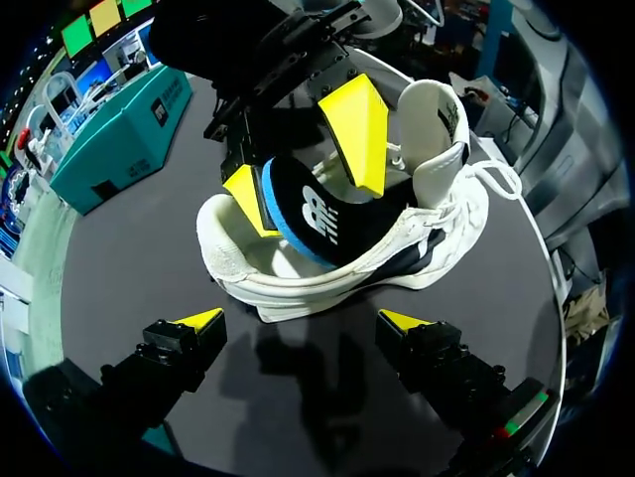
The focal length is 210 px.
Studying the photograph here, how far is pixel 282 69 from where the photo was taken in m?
0.09

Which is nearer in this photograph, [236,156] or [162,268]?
[236,156]

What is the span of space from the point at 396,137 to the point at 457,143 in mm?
271

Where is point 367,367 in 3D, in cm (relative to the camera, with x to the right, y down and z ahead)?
(5.2, 12.0, 16.3)

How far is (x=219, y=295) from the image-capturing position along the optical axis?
199 mm

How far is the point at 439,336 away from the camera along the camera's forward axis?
0.06 metres

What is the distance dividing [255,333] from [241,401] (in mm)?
77

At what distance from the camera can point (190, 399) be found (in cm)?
14.7

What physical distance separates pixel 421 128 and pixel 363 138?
70mm

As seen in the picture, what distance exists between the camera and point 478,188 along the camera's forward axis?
0.550 ft

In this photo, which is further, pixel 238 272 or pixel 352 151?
pixel 238 272

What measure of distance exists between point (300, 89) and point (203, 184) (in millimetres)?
302

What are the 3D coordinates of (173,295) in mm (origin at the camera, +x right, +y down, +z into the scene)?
(-160, 67, 199)

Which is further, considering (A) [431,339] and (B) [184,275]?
(B) [184,275]

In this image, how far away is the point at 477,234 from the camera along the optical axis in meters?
0.17

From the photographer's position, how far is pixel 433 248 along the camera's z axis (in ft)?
0.49

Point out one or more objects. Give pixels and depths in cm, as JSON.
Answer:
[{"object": "shoe", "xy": [299, 288], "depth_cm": 11.7}]

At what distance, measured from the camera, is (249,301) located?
5.36 inches
